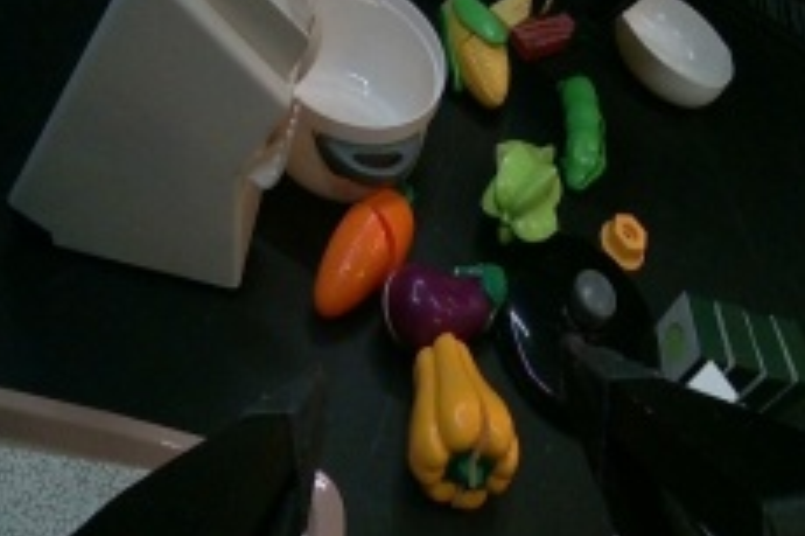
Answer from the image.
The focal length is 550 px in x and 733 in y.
Quick check: width of the yellow pepper near (463, 443)? Reply in plain English. 1.8 inches wide.
Estimate the camera's range to the white knife block. Reply in plain English. The depth is 9.2 inches.
